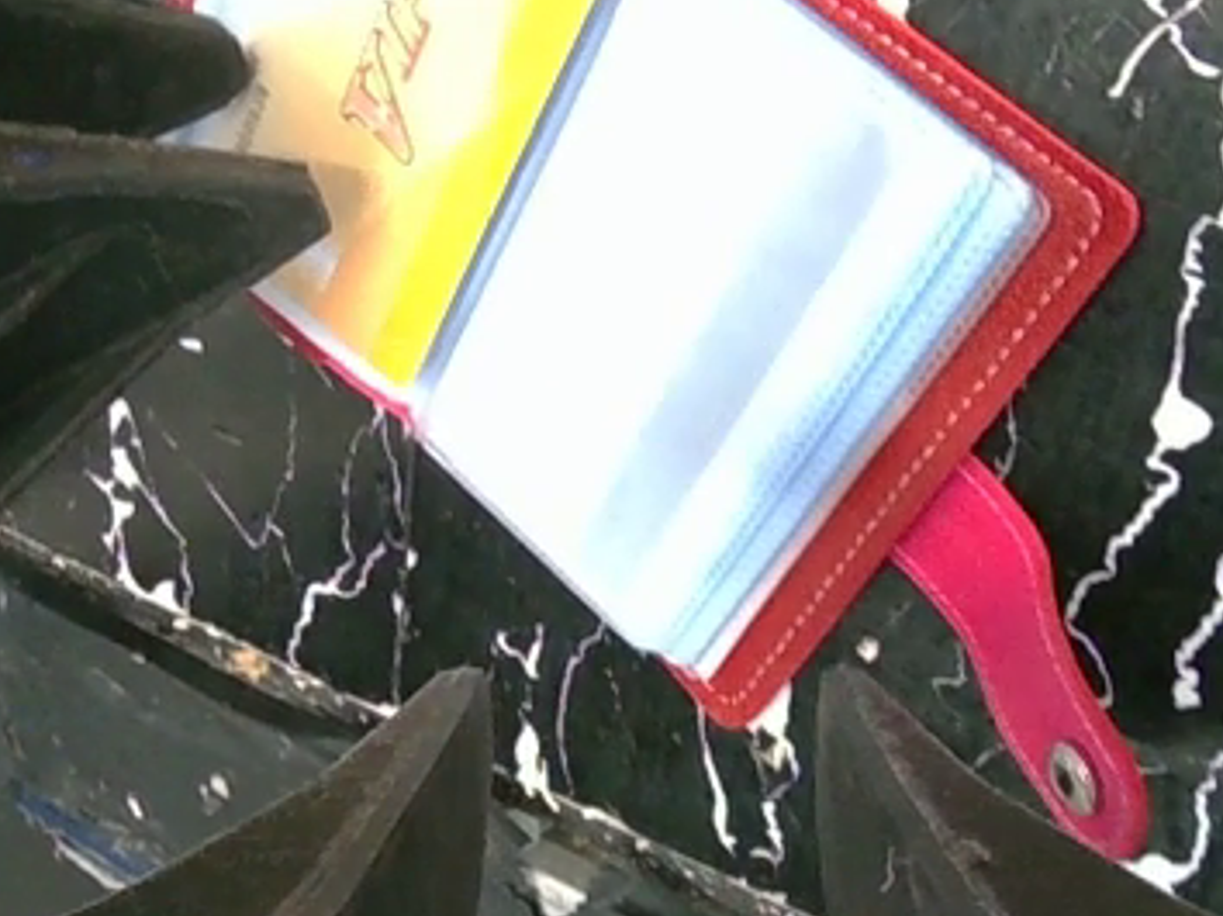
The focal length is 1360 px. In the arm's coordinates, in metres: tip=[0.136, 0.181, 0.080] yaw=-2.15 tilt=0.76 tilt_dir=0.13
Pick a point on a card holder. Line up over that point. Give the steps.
Card holder: pixel (713, 260)
Spot straight below the gripper: (879, 547)
Gap right in the picture ≈ -0.026 m
Gap up in the picture ≈ 0.040 m
Picture right, in the arm's axes = (cos(yaw), sin(yaw)) = (cos(-2.15), sin(-2.15)) = (-0.547, -0.837)
Picture up, in the arm's axes = (-sin(yaw), cos(yaw)) = (0.837, -0.547)
Move = gap right · picture right + gap up · picture up = -0.026 · (-0.547, -0.837) + 0.040 · (0.837, -0.547) = (0.048, 0.000) m
Goal = tip + move = (0.136, 0.181) + (0.048, 0.000) = (0.184, 0.181) m
Length of the move = √(0.048² + 0.000²) = 0.048 m
Lined up already (within 0.02 m)? 0.048 ≥ 0.02, so no
